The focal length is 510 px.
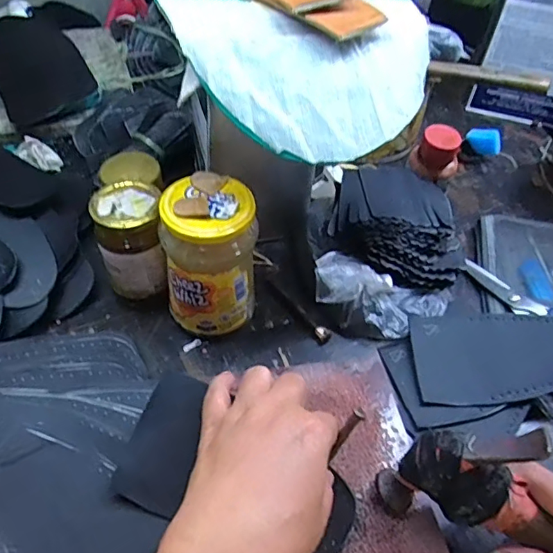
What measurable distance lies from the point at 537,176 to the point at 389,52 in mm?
387

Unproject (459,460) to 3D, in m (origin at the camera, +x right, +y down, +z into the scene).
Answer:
(0.109, 0.110, 0.304)

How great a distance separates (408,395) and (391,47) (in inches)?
10.86

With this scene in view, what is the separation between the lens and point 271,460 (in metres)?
0.259

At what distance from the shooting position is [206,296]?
42.1 cm

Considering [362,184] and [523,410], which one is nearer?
[523,410]

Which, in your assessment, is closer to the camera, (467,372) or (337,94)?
(337,94)

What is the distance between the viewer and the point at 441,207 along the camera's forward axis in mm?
487

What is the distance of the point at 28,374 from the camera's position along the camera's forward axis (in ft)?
1.318

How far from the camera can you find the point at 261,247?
1.797 feet

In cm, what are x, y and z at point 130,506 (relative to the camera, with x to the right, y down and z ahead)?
(-9.5, 14.9, 33.2)

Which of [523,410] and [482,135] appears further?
[482,135]

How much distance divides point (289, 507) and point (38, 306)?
0.320m

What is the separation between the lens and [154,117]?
594 mm

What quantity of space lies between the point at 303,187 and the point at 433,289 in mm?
160

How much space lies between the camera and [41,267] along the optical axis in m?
0.473

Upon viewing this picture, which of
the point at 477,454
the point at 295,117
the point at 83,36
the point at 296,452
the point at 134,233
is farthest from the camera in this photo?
the point at 83,36

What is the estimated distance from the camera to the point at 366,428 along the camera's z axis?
393mm

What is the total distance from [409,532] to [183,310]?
0.796 feet

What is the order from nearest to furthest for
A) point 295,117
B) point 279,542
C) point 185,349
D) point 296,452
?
point 279,542, point 296,452, point 295,117, point 185,349

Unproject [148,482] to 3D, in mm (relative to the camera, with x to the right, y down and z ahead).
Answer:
(-84, 135, 334)

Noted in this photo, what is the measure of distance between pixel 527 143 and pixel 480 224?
0.736ft

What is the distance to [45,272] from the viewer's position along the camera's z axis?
18.59 inches
